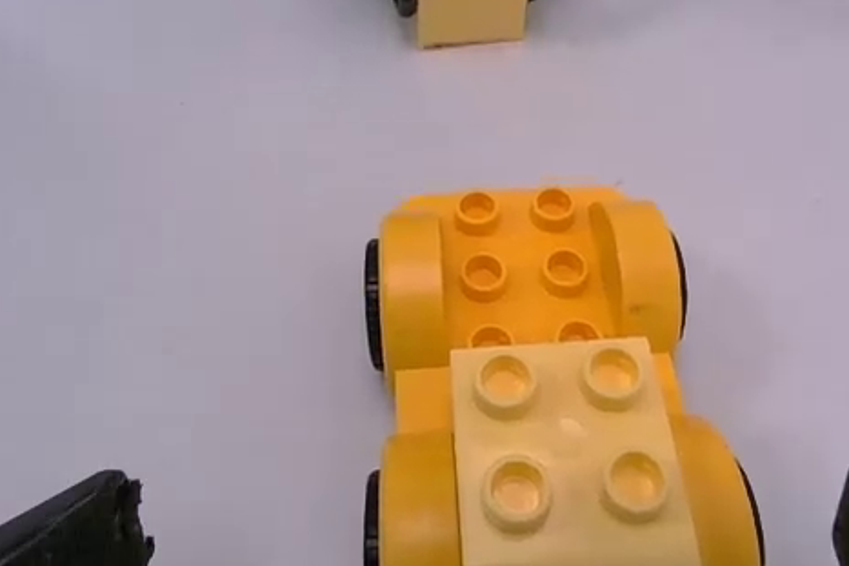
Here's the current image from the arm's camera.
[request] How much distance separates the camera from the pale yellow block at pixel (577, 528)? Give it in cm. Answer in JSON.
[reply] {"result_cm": 9.5}
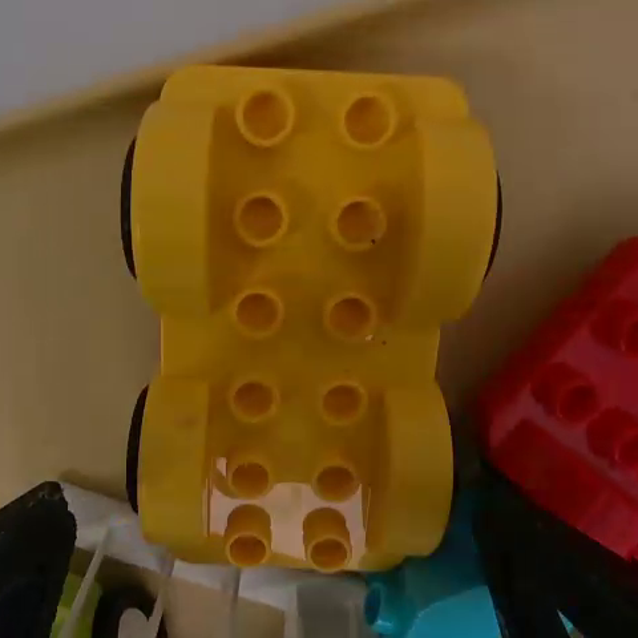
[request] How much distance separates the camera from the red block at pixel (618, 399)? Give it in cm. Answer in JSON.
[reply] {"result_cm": 9.9}
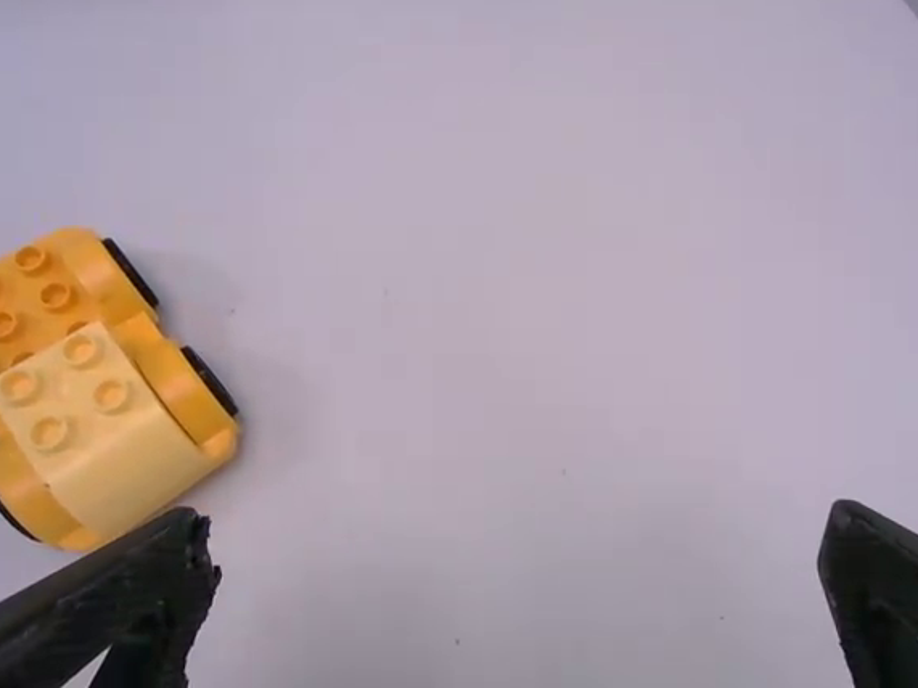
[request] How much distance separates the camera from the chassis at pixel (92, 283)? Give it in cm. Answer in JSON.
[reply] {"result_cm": 19.0}
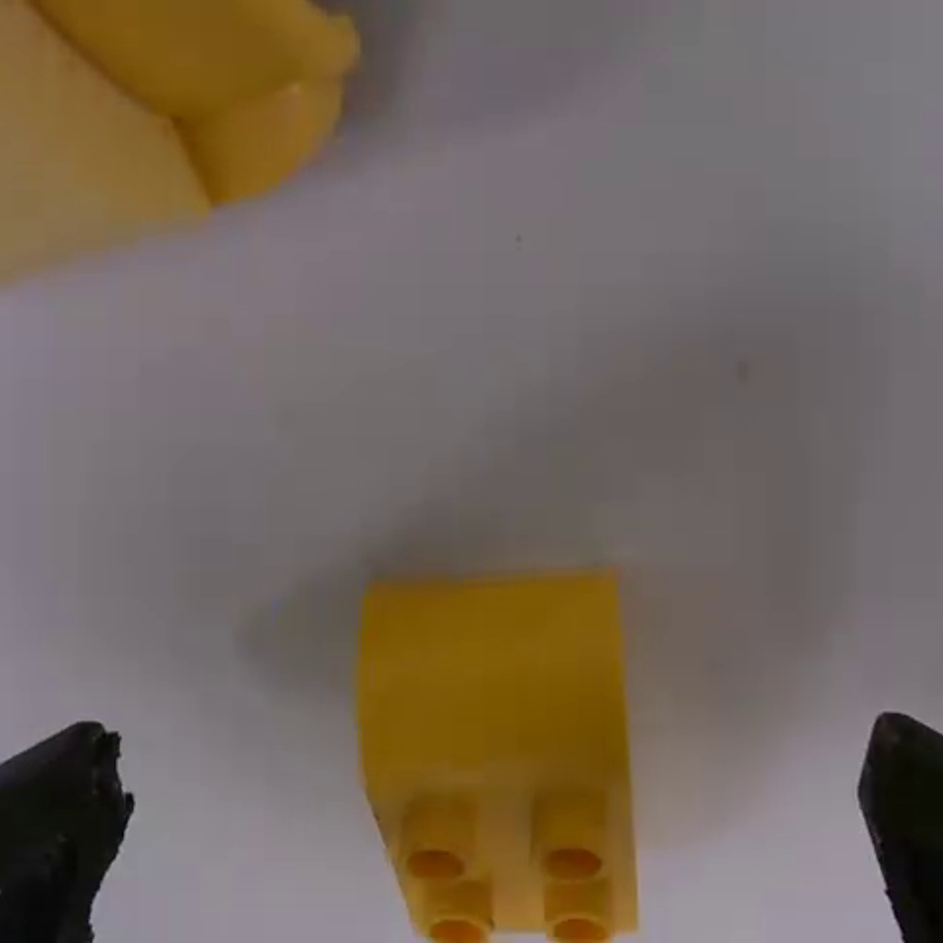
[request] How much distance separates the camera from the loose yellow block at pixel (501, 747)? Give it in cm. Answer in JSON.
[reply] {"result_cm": 8.4}
